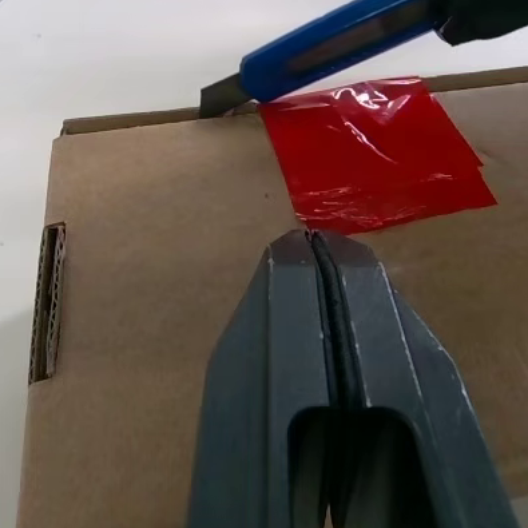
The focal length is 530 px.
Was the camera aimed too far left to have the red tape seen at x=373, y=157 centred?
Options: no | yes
yes
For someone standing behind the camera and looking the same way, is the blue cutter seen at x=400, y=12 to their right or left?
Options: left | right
right
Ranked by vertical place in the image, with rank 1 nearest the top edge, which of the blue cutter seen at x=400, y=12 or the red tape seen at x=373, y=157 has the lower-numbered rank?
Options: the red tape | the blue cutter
the blue cutter
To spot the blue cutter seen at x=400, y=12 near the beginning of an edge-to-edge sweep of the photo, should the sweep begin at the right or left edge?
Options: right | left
right
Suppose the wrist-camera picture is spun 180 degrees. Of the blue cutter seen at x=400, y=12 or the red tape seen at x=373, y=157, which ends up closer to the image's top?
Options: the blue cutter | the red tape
the red tape
